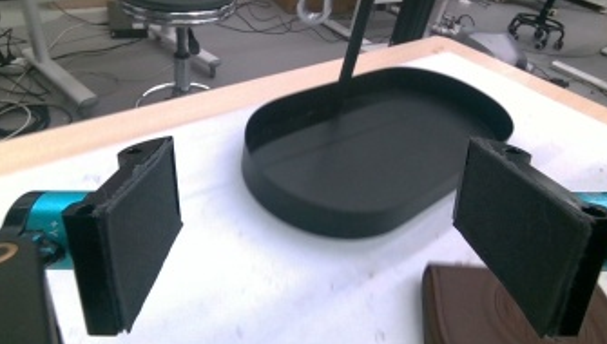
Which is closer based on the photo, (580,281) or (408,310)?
(580,281)

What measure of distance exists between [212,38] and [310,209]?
197.1cm

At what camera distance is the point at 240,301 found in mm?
234

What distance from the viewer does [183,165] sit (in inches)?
12.47

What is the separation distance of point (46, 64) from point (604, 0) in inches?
181.56

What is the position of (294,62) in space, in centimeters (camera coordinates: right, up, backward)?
(-4.8, 55.4, -197.0)

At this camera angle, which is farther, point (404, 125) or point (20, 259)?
point (404, 125)

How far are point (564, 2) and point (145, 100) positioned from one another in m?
4.119

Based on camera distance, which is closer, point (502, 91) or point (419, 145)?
point (419, 145)

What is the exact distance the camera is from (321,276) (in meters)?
0.259

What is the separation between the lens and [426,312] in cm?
23.3

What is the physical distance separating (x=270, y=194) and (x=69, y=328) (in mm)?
143

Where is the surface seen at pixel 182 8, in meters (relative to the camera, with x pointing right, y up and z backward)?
(-0.298, 0.402, -0.932)

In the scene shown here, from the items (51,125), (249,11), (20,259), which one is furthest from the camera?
(249,11)

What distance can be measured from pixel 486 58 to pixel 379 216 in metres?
0.502

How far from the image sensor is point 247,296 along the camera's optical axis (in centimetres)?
23.8

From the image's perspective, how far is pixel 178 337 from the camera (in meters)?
0.212

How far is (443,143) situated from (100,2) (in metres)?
2.304

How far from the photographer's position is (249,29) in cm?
219.5

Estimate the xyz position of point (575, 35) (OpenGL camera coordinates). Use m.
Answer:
(2.063, 1.044, -3.046)

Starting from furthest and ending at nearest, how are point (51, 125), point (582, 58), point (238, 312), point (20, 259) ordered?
1. point (582, 58)
2. point (51, 125)
3. point (238, 312)
4. point (20, 259)

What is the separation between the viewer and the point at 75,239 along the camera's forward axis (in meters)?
0.066

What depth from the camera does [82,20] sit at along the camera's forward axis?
195.5cm
